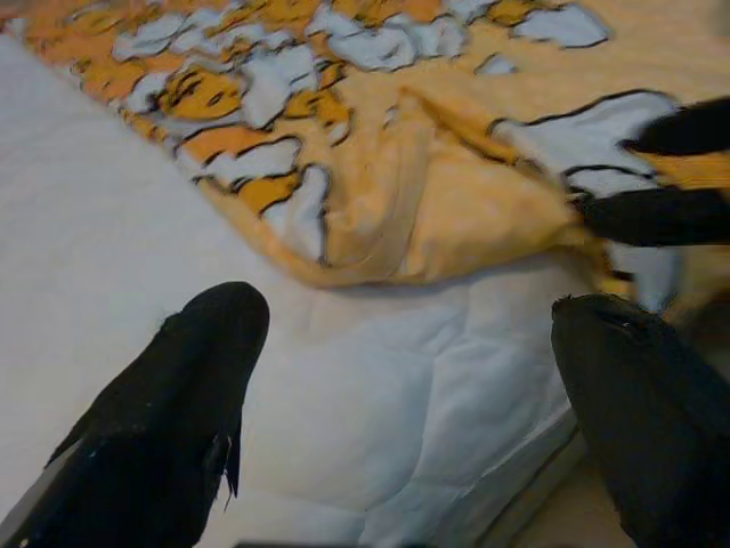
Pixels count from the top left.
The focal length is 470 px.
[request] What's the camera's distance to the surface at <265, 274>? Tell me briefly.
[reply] Close to 36.2 centimetres.
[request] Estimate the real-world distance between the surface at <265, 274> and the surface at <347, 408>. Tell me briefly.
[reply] Straight line: 12.5 centimetres.
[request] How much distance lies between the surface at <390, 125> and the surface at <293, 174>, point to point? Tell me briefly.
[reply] ~10.0 centimetres
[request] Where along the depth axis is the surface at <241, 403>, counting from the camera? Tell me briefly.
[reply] Roughly 8.8 centimetres from the viewpoint.
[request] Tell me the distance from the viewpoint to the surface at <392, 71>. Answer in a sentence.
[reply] It's 54.1 centimetres away.
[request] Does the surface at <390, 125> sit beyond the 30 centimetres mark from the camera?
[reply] yes
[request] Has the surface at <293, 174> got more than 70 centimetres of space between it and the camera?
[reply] no
